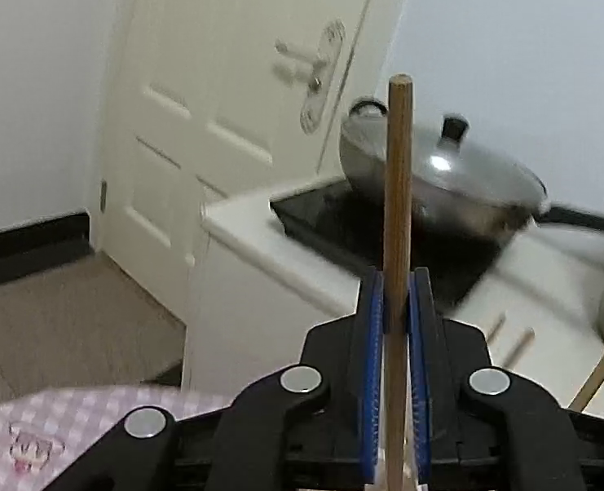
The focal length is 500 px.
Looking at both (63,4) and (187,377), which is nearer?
(187,377)

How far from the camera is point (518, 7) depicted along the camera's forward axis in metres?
0.787

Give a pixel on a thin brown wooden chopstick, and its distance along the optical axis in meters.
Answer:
(398, 218), 0.109 meters

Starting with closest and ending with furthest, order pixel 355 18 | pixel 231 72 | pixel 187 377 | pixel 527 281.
pixel 527 281 < pixel 187 377 < pixel 355 18 < pixel 231 72

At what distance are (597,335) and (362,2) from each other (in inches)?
30.83

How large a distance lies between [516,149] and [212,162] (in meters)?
0.794

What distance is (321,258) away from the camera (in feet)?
2.147

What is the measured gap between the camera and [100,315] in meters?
1.522

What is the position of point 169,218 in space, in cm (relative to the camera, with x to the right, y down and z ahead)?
(-40.7, -7.3, 151.0)

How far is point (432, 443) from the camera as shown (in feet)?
0.243

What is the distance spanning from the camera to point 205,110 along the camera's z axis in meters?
1.308

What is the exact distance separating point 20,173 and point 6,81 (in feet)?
1.038

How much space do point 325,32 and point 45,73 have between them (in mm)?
948

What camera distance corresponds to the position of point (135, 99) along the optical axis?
1.475m

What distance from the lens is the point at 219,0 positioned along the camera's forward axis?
3.897ft

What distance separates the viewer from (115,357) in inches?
54.73

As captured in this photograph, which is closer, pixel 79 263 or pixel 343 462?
pixel 343 462

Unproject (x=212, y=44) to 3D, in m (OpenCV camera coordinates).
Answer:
(-0.249, -0.511, 1.236)
